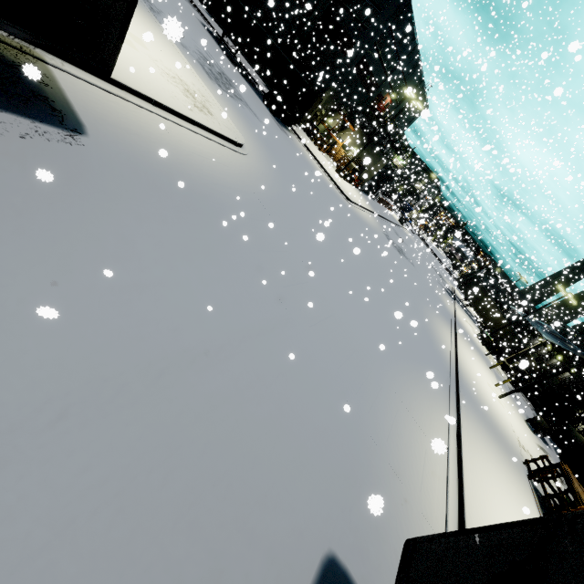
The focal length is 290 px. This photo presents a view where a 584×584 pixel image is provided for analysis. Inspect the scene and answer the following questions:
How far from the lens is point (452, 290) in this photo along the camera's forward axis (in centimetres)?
5288

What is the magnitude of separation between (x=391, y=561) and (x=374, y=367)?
5.25 metres

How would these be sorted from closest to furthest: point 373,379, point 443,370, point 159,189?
point 159,189
point 373,379
point 443,370

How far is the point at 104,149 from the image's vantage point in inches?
261

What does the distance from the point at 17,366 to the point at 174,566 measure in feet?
9.22

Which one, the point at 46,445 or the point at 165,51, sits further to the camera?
the point at 165,51

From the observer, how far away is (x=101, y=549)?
2.88 metres

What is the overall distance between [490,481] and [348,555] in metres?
8.77

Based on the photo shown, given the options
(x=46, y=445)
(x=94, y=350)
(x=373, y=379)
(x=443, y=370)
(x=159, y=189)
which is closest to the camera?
(x=46, y=445)

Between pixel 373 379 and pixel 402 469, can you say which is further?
pixel 373 379

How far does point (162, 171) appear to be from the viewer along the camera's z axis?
785 centimetres

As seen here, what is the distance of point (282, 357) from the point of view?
6703mm

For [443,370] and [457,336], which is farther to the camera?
[457,336]

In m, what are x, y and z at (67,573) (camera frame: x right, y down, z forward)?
(-2.03, 2.55, 2.65)

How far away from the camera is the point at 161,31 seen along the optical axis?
15352mm

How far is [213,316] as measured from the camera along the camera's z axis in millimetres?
5918

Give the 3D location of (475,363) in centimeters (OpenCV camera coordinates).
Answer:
(1457, 568, 2314)

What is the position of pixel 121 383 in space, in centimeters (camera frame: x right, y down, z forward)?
(-229, 123, 392)

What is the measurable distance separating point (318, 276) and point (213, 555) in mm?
8914

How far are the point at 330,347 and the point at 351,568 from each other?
4812 mm

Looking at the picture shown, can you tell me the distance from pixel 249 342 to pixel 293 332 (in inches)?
67.5

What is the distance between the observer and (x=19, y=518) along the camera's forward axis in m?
2.64

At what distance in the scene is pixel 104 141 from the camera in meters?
6.80
